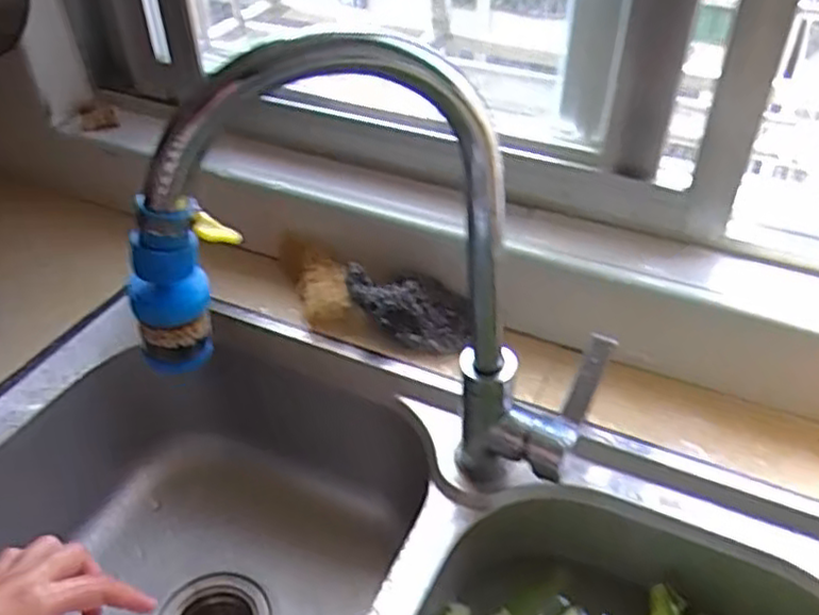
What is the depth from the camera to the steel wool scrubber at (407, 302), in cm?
70.9
